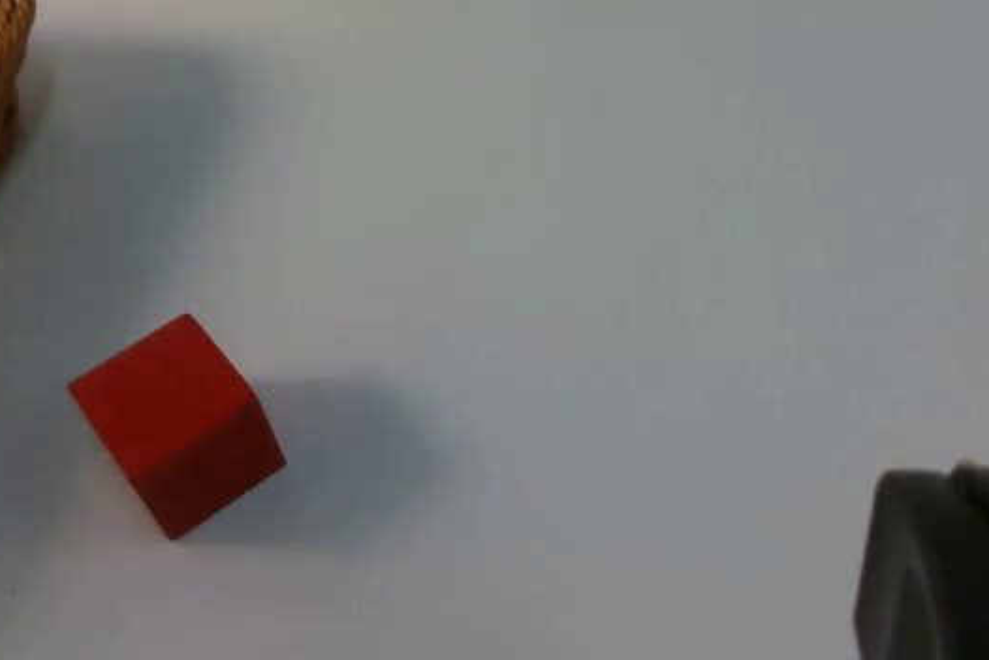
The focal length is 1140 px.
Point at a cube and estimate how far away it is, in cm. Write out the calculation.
Position in the image: (179, 420)
Edge pixels: (130, 346), (233, 498)
Span in the image = √((233 − 130)² + (498 − 346)²) = 184 px
Real span ≈ 6.8 cm
Depth = focal length × real span ÷ span in the image = 1140 × 6.8 ÷ 184 = 42.1 cm
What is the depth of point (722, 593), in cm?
39.9
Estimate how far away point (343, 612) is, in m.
0.404
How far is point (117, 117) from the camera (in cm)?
56.8
